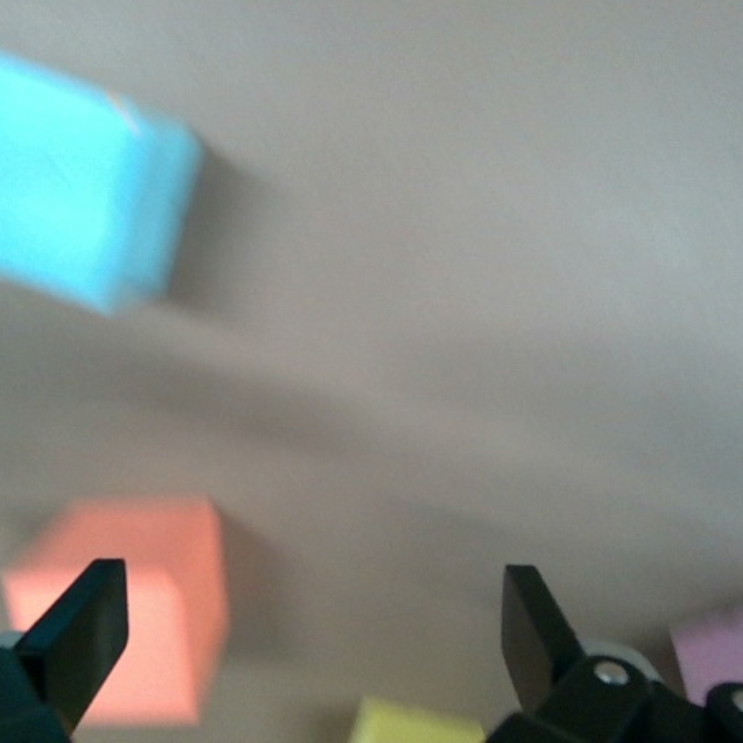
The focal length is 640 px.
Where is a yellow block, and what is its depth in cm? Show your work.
Position in the image: (414, 719)
Edges: (356, 719), (471, 719)
Apparent size = 471 - 356 = 115 px
Actual size: about 5.6 cm
Distance = focal length * actual size / apparent size = 640 * 5.6 / 115 = 31.2 cm
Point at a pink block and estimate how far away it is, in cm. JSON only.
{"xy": [170, 544], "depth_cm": 24.8}
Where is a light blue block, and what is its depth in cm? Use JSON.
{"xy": [60, 186], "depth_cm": 19.4}
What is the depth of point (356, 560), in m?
0.290
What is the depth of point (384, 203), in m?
0.252
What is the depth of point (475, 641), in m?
0.300
